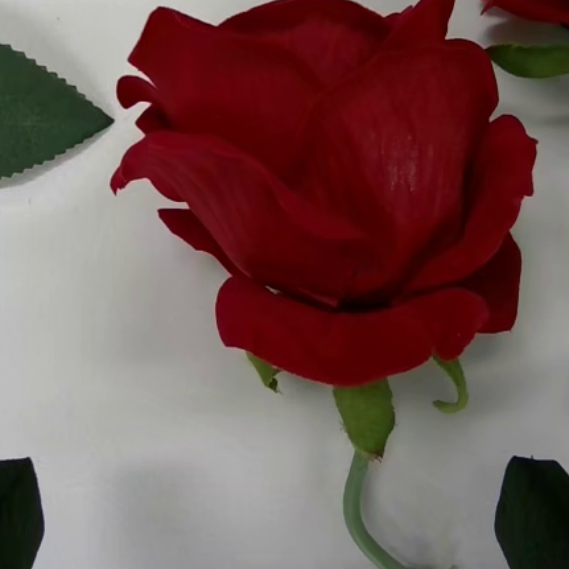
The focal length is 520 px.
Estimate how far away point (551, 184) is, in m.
0.144
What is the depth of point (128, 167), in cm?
9.8
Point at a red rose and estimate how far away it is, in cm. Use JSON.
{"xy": [334, 218], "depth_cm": 8.7}
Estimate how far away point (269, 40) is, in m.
0.089
